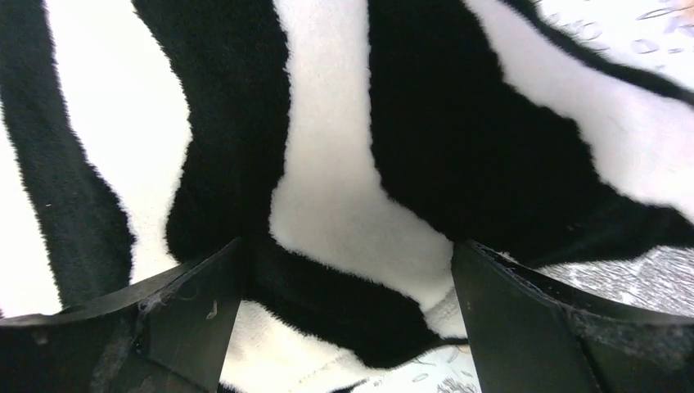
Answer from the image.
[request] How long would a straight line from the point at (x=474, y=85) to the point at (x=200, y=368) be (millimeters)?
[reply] Around 131 millimeters.
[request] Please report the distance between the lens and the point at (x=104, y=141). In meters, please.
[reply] About 0.142 meters from the camera.
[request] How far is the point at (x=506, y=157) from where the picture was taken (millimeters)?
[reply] I'd estimate 139 millimeters.
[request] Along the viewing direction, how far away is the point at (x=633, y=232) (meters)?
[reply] About 0.143 meters.
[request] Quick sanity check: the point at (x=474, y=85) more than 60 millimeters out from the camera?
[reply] yes
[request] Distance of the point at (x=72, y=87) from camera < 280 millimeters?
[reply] yes
